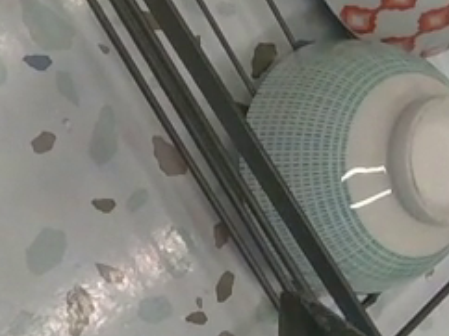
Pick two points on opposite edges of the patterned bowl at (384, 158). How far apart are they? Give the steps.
Physical size: about 9.6 cm
Edge pixels: (317, 45), (446, 251)
Size in pixels = sqrt((446 - 317)^2 + (251 - 45)^2) = 243 px
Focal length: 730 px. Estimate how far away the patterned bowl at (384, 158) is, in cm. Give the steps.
Distance = focal length * physical size / size in pixels = 730 * 9.6 / 243 = 28.8 cm
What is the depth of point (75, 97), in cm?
29.4
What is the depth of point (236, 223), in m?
0.325
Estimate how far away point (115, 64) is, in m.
0.300
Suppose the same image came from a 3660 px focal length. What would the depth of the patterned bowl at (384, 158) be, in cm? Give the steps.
Distance = focal length * physical size / size in pixels = 3660 * 9.6 / 243 = 144.6 cm
